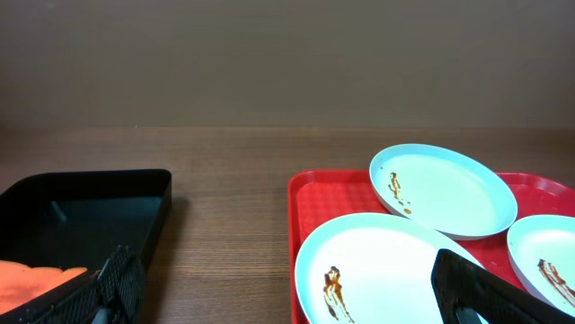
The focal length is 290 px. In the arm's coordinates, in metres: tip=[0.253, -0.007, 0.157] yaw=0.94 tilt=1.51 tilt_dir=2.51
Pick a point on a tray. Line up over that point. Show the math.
Tray: at (330, 193)
Spot straight below the gripper: below the picture
Offset right in the picture ≈ 0.066 m
Offset up in the picture ≈ 0.270 m
Picture right, in the arm's axes = (cos(yaw), sin(yaw)) = (cos(0.94), sin(0.94)) = (0.590, 0.808)
Picture up, in the arm's axes = (-sin(yaw), cos(yaw)) = (-0.808, 0.590)
Move = offset right × picture right + offset up × picture up = 0.066 × (0.590, 0.808) + 0.270 × (-0.808, 0.590) = (-0.179, 0.213) m
Target = tip + move = (0.253, -0.007) + (-0.179, 0.213) = (0.074, 0.206) m
Length of the move = √((-0.179)² + 0.213²) = 0.278 m
Lined up to begin with (within 0.02 m)? 0.278 ≥ 0.02, so no
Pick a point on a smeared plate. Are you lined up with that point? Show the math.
Smeared plate: at (454, 196)
Spot straight below the gripper: below the picture
Offset right in the picture ≈ 0.237 m
Offset up in the picture ≈ 0.260 m
Picture right, in the arm's axes = (cos(yaw), sin(yaw)) = (cos(0.94), sin(0.94)) = (0.590, 0.808)
Picture up, in the arm's axes = (-sin(yaw), cos(yaw)) = (-0.808, 0.590)
Move = offset right × picture right + offset up × picture up = 0.237 × (0.590, 0.808) + 0.260 × (-0.808, 0.590) = (-0.070, 0.345) m
Target = tip + move = (0.253, -0.007) + (-0.070, 0.345) = (0.183, 0.338) m
Length of the move = √((-0.070)² + 0.345²) = 0.352 m
Lined up (within 0.02 m)? 0.352 ≥ 0.02, so no
